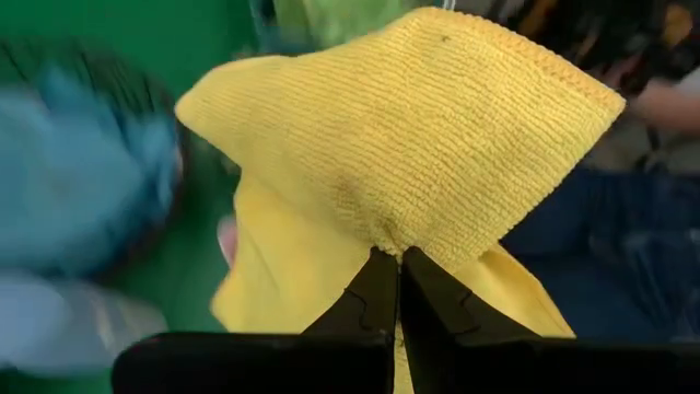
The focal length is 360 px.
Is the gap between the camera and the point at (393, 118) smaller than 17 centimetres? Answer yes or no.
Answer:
yes
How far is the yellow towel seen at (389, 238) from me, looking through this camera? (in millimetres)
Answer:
116
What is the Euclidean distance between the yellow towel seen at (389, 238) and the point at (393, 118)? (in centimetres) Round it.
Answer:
4
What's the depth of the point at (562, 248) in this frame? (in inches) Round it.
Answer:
25
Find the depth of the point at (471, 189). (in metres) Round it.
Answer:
0.11
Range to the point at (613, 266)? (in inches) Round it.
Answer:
24
